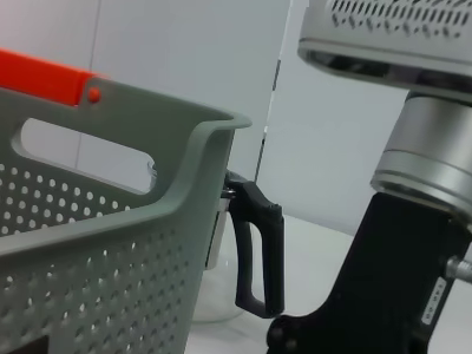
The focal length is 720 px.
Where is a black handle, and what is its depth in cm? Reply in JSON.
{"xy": [249, 209], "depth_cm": 56.1}
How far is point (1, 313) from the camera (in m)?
0.244
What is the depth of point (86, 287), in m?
0.287
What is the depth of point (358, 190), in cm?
95.5
